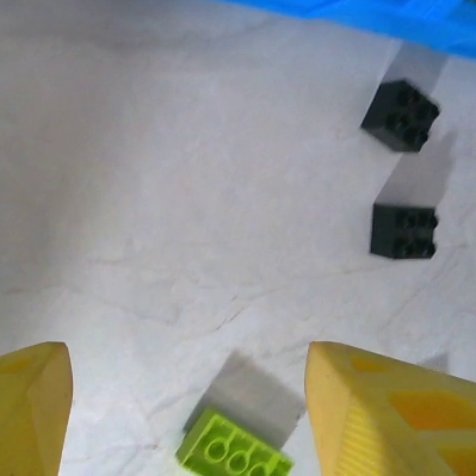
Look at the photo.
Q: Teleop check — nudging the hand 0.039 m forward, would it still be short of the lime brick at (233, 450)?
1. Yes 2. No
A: 1
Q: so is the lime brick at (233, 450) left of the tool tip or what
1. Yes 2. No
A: 2
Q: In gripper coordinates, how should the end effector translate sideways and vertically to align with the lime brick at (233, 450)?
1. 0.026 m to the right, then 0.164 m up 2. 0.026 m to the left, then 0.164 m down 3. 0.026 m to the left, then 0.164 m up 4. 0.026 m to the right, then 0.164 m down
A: 4
